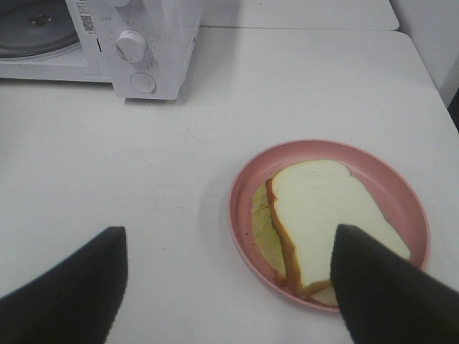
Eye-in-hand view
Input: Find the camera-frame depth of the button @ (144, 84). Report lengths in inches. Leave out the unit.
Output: 20.3
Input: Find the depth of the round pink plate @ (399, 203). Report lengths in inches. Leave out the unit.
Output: 16.1
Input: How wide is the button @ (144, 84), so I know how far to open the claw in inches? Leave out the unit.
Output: 1.4
